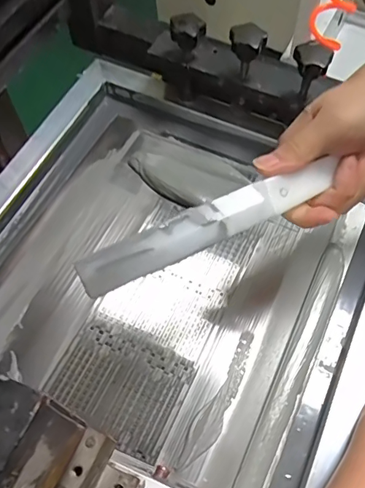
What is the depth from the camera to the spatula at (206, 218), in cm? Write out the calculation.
Edges: (80, 281), (338, 163)
Real size across the line of sight ≈ 18.6 cm
Apparent size = √((338 - 80)² + (281 - 163)²) = 284 px
Focal length ≈ 440 px
Depth = focal length × real size / apparent size = 440 × 18.6 / 284 = 28.8 cm
